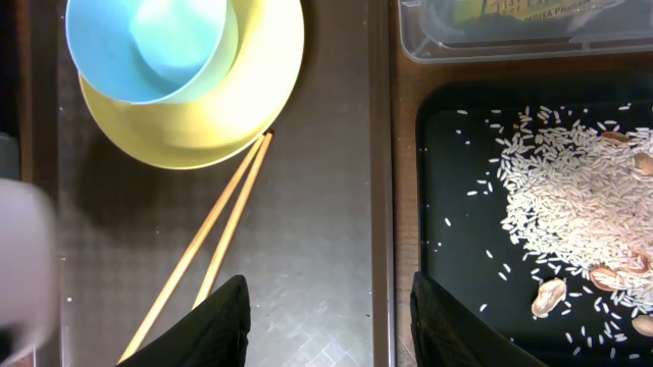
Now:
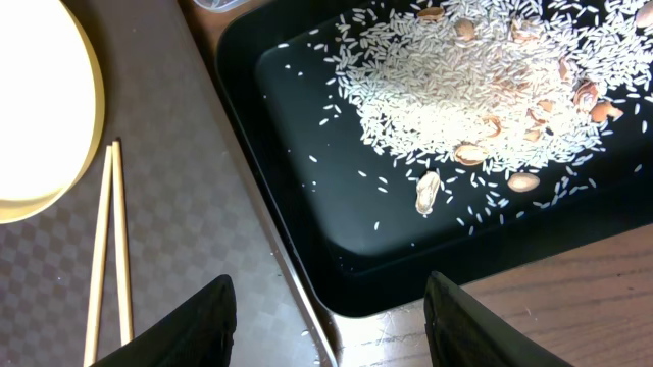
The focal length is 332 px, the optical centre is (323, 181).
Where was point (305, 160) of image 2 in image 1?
[439, 220]
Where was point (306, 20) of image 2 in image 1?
[494, 100]
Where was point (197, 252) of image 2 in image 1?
[298, 262]
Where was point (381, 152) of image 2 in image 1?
[515, 241]
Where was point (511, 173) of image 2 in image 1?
[640, 313]
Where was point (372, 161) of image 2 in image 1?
[504, 247]
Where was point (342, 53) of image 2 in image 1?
[514, 140]
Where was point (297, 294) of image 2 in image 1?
[378, 340]
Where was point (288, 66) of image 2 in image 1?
[459, 132]
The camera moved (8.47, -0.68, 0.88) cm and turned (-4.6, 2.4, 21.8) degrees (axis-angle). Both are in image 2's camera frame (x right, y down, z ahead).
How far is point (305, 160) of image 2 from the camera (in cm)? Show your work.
Same point in image 1: (439, 220)
Lens distortion: small
Corrected for the turn = (439, 220) rotated by (4.6, -2.4, -21.8) degrees = (425, 151)
Parallax in x = 425 - 305 = 120 px
Pixels from centre = 425 - 323 = 102 px
Depth = (focal length * move right - pixels from centre * move ahead) / parallax = (332 * 8.47 - 102 * 0.88) / 120 = (2812.04 - 89.76) / 120 = 2722.28 / 120 = 22.7 cm
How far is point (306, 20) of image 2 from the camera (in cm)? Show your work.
Same point in image 1: (494, 100)
Lens distortion: small
Corrected for the turn = (494, 100) rotated by (4.6, -2.4, -21.8) degrees = (434, 17)
Parallax in x = 434 - 306 = 128 px
Pixels from centre = 434 - 323 = 111 px
Depth = (focal length * move right - pixels from centre * move ahead) / parallax = (332 * 8.47 - 111 * 0.88) / 128 = (2812.04 - 97.68) / 128 = 2714.36 / 128 = 21.2 cm
